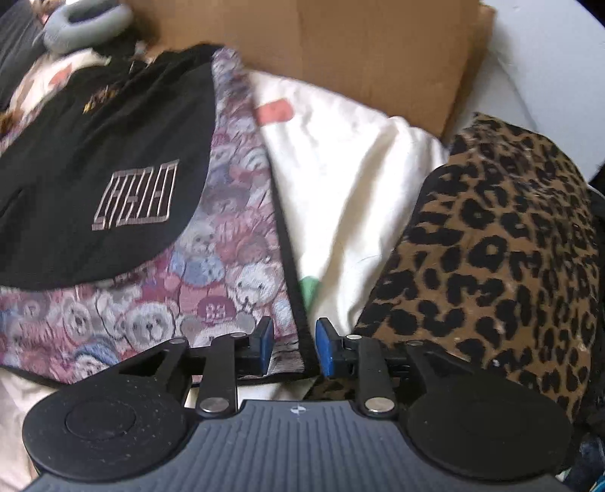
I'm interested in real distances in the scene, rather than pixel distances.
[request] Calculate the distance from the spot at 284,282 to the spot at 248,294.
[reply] They're about 2.7 centimeters apart.
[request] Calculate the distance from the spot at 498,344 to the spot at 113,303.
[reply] They're about 26.4 centimeters apart.
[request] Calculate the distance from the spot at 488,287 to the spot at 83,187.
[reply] They're about 37.6 centimeters apart.
